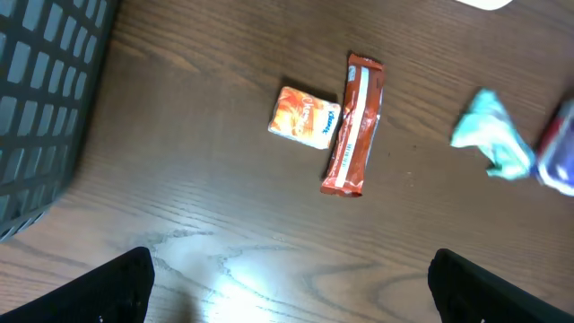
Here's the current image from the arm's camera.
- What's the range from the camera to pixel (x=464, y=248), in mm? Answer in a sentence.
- I'd estimate 406 millimeters.
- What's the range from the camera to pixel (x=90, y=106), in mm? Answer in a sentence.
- I'd estimate 329 millimeters.
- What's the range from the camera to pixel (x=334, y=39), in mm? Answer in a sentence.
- I'd estimate 364 millimeters.
